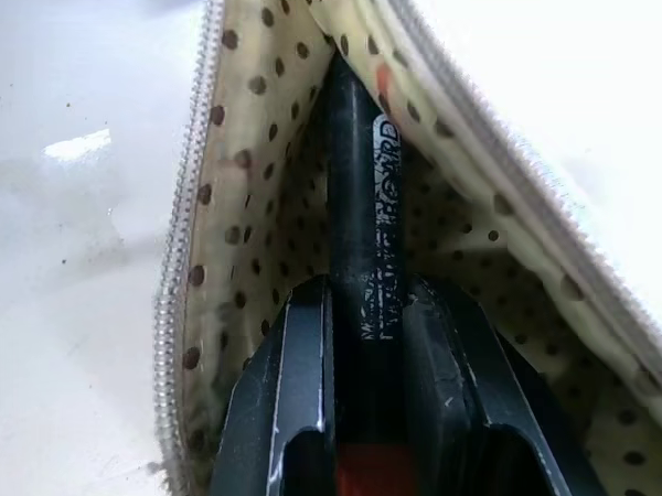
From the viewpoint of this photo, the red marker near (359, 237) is 86mm away.
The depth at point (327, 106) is 91mm.
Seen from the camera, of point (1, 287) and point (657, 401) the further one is point (1, 287).
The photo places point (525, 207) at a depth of 66mm.
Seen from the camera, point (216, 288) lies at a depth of 79mm.
